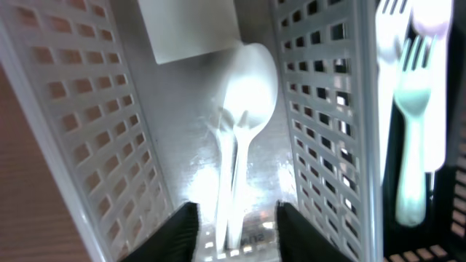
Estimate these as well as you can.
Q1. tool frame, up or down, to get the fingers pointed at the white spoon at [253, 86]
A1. up

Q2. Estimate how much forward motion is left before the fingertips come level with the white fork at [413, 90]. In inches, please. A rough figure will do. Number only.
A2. 4

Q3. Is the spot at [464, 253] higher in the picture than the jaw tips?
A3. No

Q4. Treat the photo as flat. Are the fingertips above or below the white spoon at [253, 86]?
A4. Below

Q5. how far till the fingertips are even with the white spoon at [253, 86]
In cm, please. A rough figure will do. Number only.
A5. 9

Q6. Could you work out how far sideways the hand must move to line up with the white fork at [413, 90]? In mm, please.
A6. right by 131

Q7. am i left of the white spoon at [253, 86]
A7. Yes

